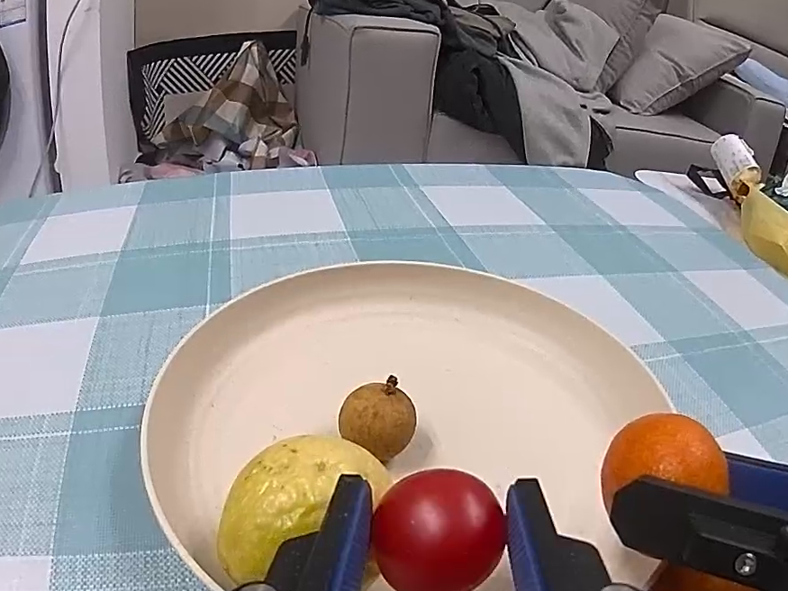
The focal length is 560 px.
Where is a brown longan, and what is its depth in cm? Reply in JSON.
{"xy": [377, 422], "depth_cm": 18.3}
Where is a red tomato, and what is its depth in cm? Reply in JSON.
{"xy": [438, 535], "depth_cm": 11.4}
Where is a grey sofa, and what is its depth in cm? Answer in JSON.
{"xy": [651, 141], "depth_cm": 124.1}
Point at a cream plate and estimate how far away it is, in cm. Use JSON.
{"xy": [453, 340], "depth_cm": 26.1}
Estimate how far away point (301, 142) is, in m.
1.460
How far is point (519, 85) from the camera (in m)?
1.072
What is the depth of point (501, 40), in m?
1.164
